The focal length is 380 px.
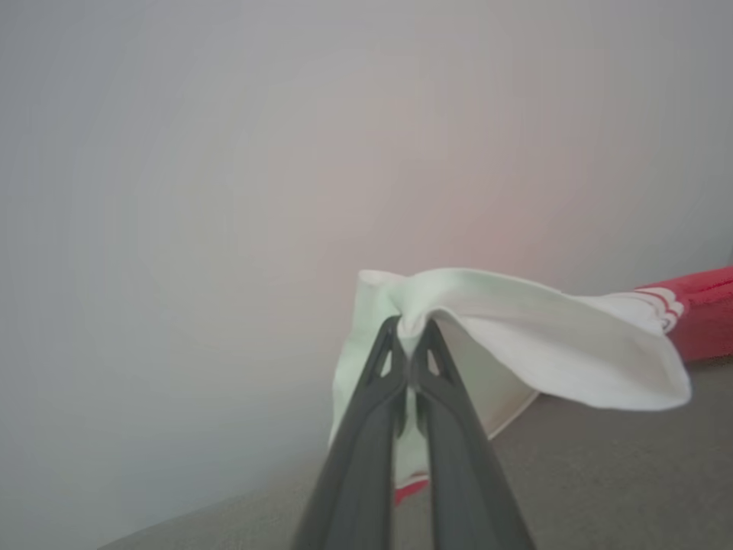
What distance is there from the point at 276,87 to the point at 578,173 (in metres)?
0.286

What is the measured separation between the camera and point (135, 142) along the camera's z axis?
11.70 inches

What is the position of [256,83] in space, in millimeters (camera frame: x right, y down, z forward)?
(-80, -140, 278)

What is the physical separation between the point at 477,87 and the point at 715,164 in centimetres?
30.0

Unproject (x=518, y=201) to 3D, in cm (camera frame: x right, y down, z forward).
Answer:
(15.2, -7.4, 35.7)

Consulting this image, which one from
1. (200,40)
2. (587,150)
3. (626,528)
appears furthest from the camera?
(587,150)

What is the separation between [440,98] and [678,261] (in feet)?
1.236

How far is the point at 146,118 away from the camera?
289 mm

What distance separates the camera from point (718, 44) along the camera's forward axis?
0.943 ft

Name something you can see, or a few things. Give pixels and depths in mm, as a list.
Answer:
- plain pale wall (230, 151): 303 mm

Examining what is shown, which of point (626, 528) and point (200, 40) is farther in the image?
point (200, 40)

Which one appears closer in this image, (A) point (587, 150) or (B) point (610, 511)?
(B) point (610, 511)

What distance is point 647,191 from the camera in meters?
0.363

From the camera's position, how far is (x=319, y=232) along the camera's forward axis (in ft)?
1.162

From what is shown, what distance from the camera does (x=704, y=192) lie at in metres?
0.370

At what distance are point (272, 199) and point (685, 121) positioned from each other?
0.406 m

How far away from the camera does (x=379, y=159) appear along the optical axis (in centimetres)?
31.9

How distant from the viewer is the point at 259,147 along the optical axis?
30.3 centimetres
